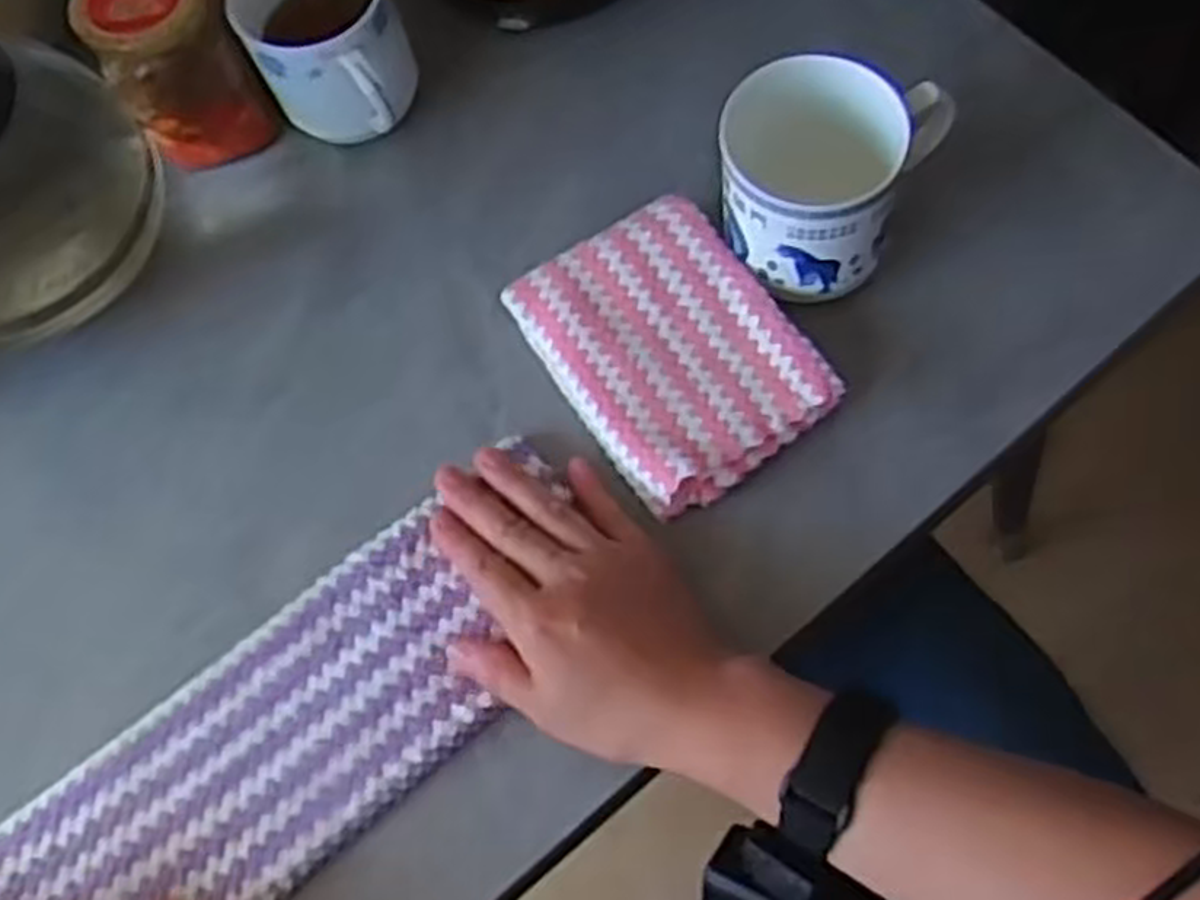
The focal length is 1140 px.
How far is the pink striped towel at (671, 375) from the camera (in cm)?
55.7
